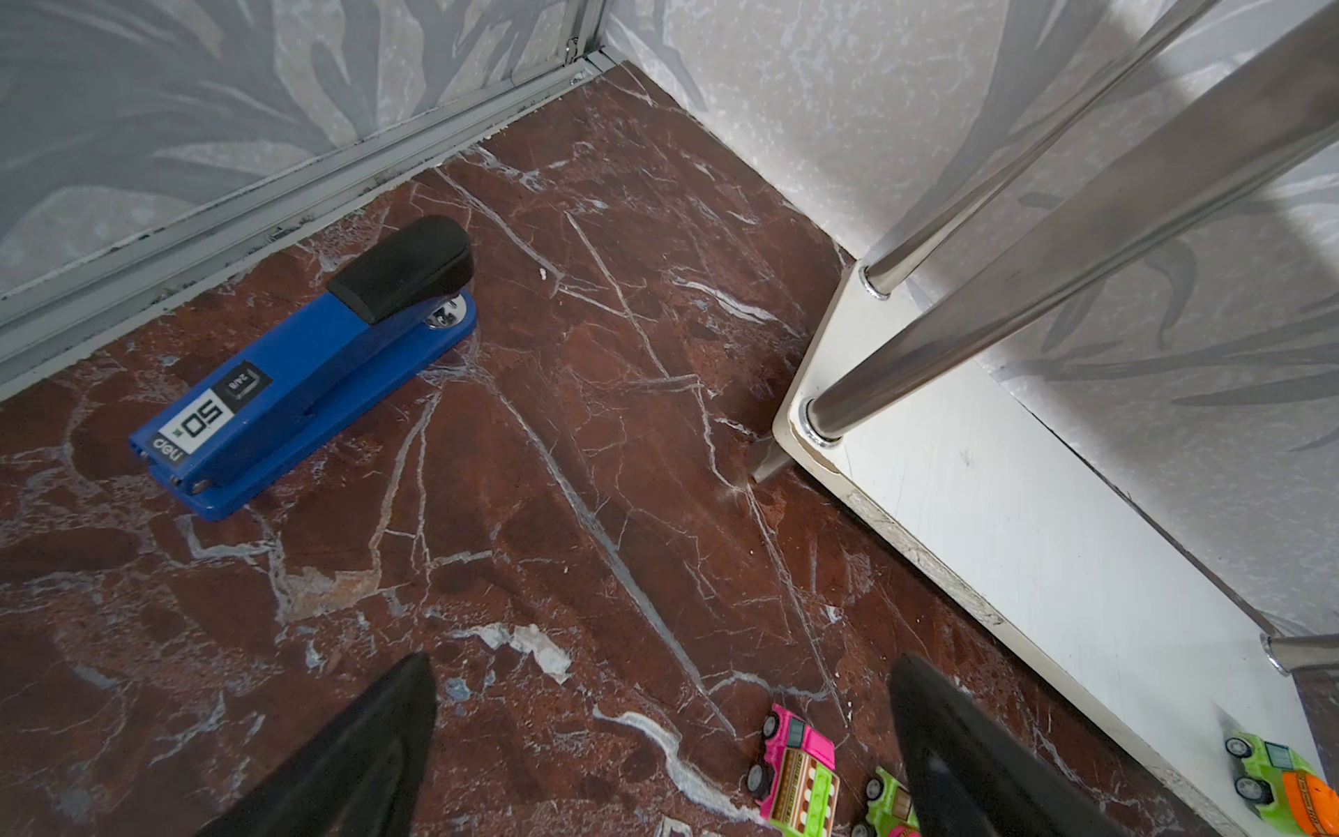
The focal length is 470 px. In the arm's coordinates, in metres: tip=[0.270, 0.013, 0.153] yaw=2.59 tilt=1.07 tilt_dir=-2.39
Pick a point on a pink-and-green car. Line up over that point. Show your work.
Pink-and-green car: pixel (792, 780)
Going straight down, the gripper lands at: (512, 706)
Gap right in the image ≈ 0.124 m
Gap up in the image ≈ -0.028 m
Image right, in the arm's axes = (cos(yaw), sin(yaw)) = (cos(2.59), sin(2.59)) = (-0.852, 0.524)
Image up, in the arm's axes = (-sin(yaw), cos(yaw)) = (-0.524, -0.852)
Move = gap right · image right + gap up · image up = 0.124 · (-0.852, 0.524) + (-0.028) · (-0.524, -0.852) = (-0.091, 0.089) m
Goal = tip + move = (0.270, 0.013) + (-0.091, 0.089) = (0.179, 0.102) m
Length of the move = √((-0.091)² + 0.089²) = 0.127 m
Lined up before moving (within 0.02 m)? 0.127 ≥ 0.02, so no
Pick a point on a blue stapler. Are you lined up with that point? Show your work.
Blue stapler: pixel (392, 312)
Going straight down, the gripper lands at: (512, 706)
Gap right in the image ≈ -0.084 m
Gap up in the image ≈ 0.137 m
Image right, in the arm's axes = (cos(yaw), sin(yaw)) = (cos(2.59), sin(2.59)) = (-0.852, 0.524)
Image up, in the arm's axes = (-sin(yaw), cos(yaw)) = (-0.524, -0.852)
Move = gap right · image right + gap up · image up = -0.084 · (-0.852, 0.524) + 0.137 · (-0.524, -0.852) = (0.000, -0.161) m
Goal = tip + move = (0.270, 0.013) + (0.000, -0.161) = (0.270, -0.148) m
Length of the move = √(0.000² + (-0.161)²) = 0.161 m
Lined up (within 0.02 m)? 0.161 ≥ 0.02, so no
